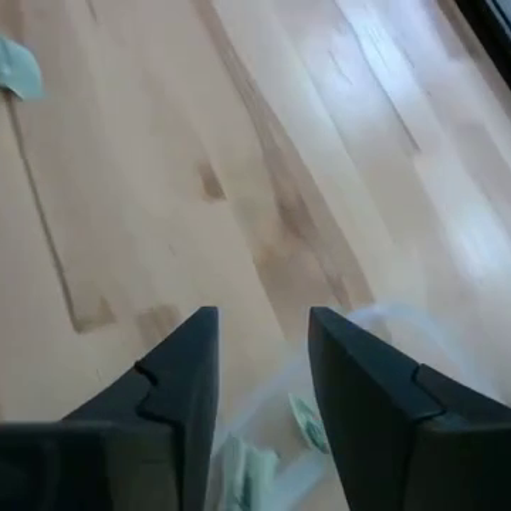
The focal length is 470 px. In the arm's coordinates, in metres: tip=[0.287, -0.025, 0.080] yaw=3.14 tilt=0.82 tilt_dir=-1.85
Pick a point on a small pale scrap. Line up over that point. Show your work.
Small pale scrap: pixel (0, 63)
Where the gripper would land: (190, 389)
Gap right in the image ≈ -0.096 m
Gap up in the image ≈ 0.135 m
Image right, in the arm's axes = (cos(yaw), sin(yaw)) = (cos(3.14), sin(3.14)) = (-1.000, 0.002)
Image up, in the arm's axes = (-sin(yaw), cos(yaw)) = (-0.002, -1.000)
Move = gap right × image right + gap up × image up = -0.096 × (-1.000, 0.002) + 0.135 × (-0.002, -1.000) = (0.096, -0.135) m
New position = tip + move = (0.287, -0.025) + (0.096, -0.135) = (0.383, -0.160) m
Distance to move = √(0.096² + (-0.135)²) = 0.166 m
Lined up to begin with (within 0.02 m)? 0.166 ≥ 0.02, so no
